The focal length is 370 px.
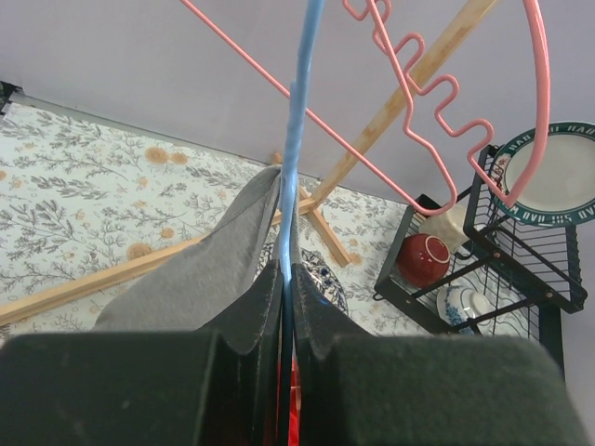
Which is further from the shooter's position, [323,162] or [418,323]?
[323,162]

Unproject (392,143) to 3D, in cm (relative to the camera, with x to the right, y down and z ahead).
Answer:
(21.1, -17.0, 74.8)

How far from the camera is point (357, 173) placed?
0.809 meters

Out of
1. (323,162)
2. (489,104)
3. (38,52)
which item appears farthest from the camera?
(323,162)

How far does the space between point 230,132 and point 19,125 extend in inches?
13.72

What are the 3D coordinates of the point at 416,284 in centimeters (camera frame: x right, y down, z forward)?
(24.8, 11.5, 71.7)

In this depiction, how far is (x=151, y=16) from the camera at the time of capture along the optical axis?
0.534 metres

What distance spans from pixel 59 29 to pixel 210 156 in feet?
0.997

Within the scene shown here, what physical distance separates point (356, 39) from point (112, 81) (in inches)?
16.33

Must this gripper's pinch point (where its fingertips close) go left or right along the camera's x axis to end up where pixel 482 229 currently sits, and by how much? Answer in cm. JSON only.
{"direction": "right", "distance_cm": 27.9}

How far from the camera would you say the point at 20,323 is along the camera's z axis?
0.447 m

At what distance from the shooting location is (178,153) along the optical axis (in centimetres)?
68.6

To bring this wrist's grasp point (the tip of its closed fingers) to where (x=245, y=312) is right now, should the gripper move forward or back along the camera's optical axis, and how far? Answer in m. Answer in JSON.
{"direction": "back", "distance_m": 0.058}

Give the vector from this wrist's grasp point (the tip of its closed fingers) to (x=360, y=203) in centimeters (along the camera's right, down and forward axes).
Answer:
(15.9, -7.1, 67.5)

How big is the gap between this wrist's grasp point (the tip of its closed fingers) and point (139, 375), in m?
0.119

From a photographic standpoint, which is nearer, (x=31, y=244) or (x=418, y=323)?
(x=31, y=244)

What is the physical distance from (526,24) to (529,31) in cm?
1.2

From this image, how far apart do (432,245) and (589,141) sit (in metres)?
0.294

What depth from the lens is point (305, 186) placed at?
2.538 ft

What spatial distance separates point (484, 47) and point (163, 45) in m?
0.517

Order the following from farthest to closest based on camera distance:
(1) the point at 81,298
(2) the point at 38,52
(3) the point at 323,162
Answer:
(3) the point at 323,162
(2) the point at 38,52
(1) the point at 81,298

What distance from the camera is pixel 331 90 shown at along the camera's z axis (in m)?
0.650

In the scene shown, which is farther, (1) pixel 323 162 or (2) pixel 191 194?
(1) pixel 323 162

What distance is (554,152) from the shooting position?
59.7cm

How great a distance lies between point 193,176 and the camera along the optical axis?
0.673m

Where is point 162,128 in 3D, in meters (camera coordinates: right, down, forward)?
(-0.247, -0.189, 0.701)

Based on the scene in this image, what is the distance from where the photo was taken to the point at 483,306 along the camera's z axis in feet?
2.259
